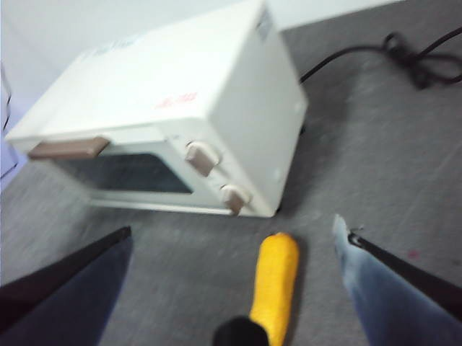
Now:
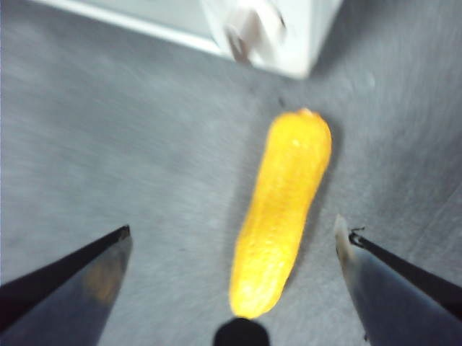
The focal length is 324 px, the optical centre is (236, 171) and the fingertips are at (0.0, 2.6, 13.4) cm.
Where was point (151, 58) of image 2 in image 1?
[198, 226]
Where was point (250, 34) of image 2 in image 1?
[234, 200]
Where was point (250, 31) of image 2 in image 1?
[233, 198]
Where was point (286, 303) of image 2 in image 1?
out of view
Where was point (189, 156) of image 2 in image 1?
[224, 275]
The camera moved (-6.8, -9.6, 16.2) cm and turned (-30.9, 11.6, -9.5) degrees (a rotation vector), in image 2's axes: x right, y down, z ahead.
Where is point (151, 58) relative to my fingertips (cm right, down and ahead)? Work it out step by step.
Same point in image 1: (198, 226)
Lens distortion: small, but the parallax is too slight for a reliable depth
Estimated depth ≈ 27.0 cm
Right of the camera = (x − centre x) × depth ÷ focal length = (151 − 236) × 27.0 ÷ 324 = -7.1 cm
Down from the camera = (y − centre y) × depth ÷ focal length = (58 − 171) × 27.0 ÷ 324 = -9.4 cm
Offset = (right, down, depth) − fingertips = (-7.1, -9.4, 27.0) − (0.0, 2.6, 13.4) = (-7.1, -12.0, 13.6) cm
Would closing now pinch that exact spot? no
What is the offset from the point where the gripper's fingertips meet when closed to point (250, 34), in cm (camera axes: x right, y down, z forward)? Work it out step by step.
Same point in image 1: (234, 200)
Lens distortion: small
With the camera's turn undone = (234, 200) rotated by (30.9, -11.6, 9.5) degrees = (173, 6)
Shift in x = 173 − 250 = -77 px
Pixels from centre = 173 − 236 = -63 px
Depth = (focal length × move right − pixels from centre × move ahead) ÷ shift = (324 × (-6.8) − (-63) × 16.2) ÷ (-77) = (-2203.2 − (-1020.6)) ÷ (-77) = -1182.6 ÷ (-77) = 15.4 cm
Right of the camera = (x − centre x) × depth ÷ focal length = (250 − 236) × 15.4 ÷ 324 = 0.7 cm
Down from the camera = (y − centre y) × depth ÷ focal length = (34 − 171) × 15.4 ÷ 324 = -6.5 cm
Offset = (right, down, depth) − fingertips = (0.7, -6.5, 15.4) − (0.0, 2.6, 13.4) = (0.7, -9.1, 2.0) cm
Would closing now pinch that exact spot? no
